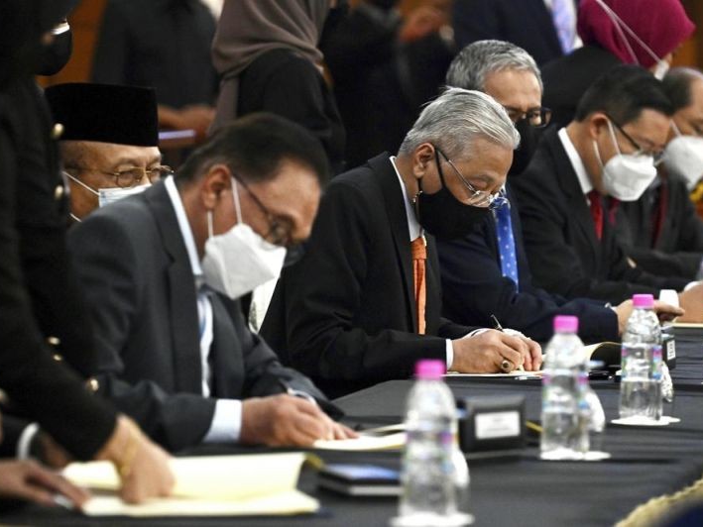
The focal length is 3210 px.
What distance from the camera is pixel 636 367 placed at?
22.7 feet

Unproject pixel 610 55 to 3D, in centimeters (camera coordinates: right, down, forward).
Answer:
(116, -93, 1439)

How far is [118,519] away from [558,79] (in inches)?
367

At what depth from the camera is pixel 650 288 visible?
1227 cm

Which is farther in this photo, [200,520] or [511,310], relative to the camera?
[511,310]

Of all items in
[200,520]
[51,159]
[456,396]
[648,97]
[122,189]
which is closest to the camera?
[200,520]

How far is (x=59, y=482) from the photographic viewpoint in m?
4.49

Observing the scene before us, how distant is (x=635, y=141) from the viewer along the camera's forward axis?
40.0 feet

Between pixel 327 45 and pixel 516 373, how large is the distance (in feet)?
19.8

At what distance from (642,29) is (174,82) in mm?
2166

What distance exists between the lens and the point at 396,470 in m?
5.44

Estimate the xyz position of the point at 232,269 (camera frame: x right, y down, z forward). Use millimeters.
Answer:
(-238, 13, 6414)

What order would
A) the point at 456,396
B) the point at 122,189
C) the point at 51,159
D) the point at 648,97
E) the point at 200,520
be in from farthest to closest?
the point at 648,97, the point at 122,189, the point at 456,396, the point at 51,159, the point at 200,520

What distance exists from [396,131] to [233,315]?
812 centimetres

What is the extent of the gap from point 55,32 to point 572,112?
6560 mm

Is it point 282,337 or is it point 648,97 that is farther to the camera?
point 648,97

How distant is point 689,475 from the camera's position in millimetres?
5641

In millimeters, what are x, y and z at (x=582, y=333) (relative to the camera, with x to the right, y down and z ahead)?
(738, 223, 10250)

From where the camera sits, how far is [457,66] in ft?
37.2

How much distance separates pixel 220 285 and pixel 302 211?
0.27 meters

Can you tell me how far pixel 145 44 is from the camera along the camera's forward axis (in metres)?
14.3

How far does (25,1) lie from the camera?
4.93 m

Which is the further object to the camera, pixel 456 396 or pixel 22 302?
pixel 456 396
